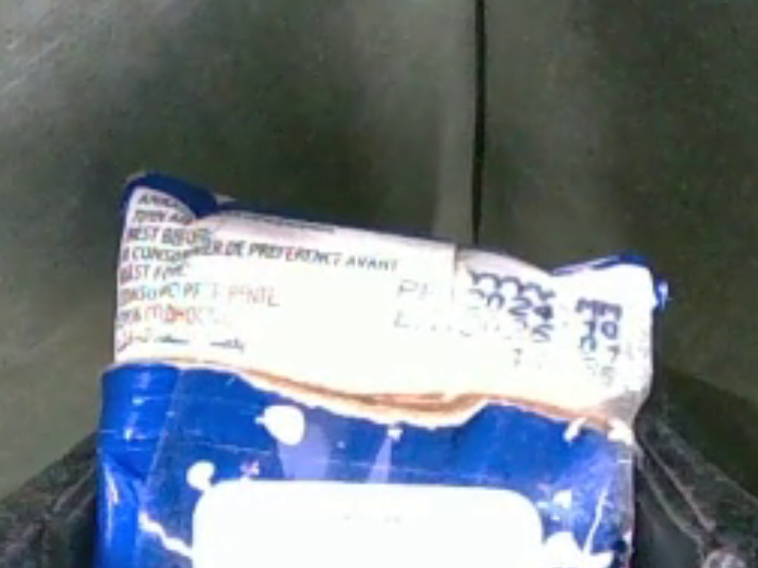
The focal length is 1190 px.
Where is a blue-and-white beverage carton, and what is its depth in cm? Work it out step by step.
Pixel: (371, 458)
Endpoints: (96, 516), (630, 564)
Span in the image = √((630 - 96)² + (564 - 516)²) = 536 px
Physical span ≈ 4.8 cm
Depth = focal length × physical span / span in the image = 1190 × 4.8 / 536 = 10.7 cm
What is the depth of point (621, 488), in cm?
11.0
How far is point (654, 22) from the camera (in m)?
0.135
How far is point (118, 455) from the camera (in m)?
0.106
